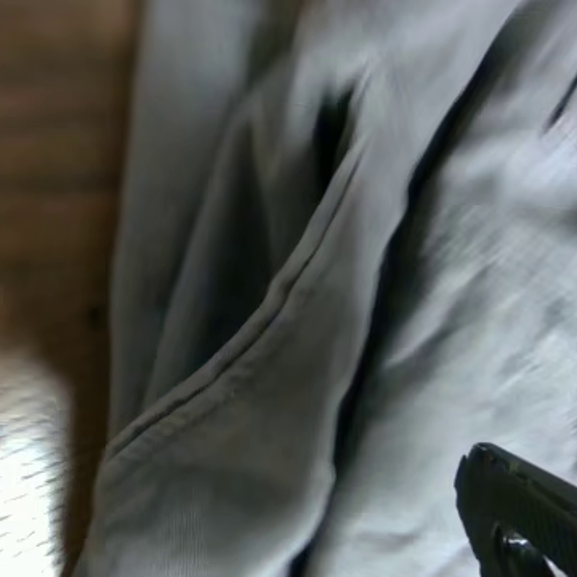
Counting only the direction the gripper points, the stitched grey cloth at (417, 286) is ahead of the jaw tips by 97 mm.
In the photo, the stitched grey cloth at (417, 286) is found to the right of the gripper.
